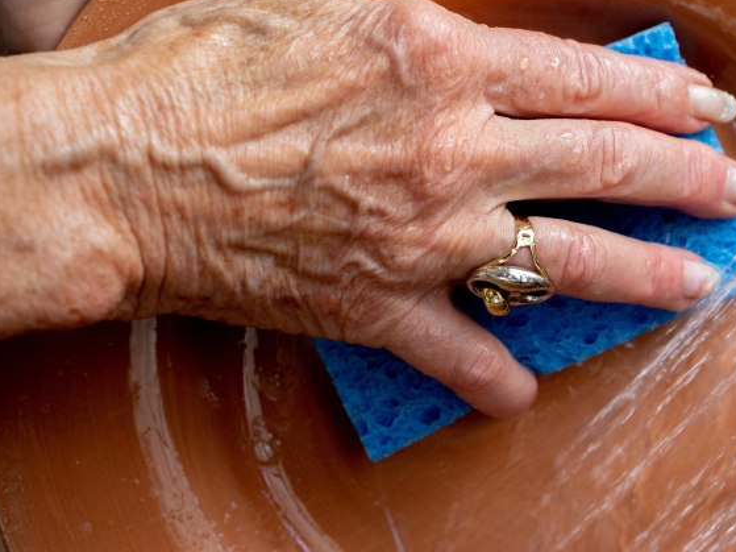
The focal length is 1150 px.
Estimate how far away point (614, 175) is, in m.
0.304
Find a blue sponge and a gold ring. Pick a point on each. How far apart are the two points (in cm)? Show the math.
Blue sponge: pixel (545, 324), depth ≈ 32.6 cm
Gold ring: pixel (512, 277), depth ≈ 30.1 cm
Gap in the image plane ≈ 1.7 cm
Depth gap = 32.6 - 30.1 = 2.5 cm
Total distance = √(gap in the image plane² + depth gap²) = √(1.7² + 2.5²) = 3.0 cm
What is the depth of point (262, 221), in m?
0.293
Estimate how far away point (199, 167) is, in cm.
28.6
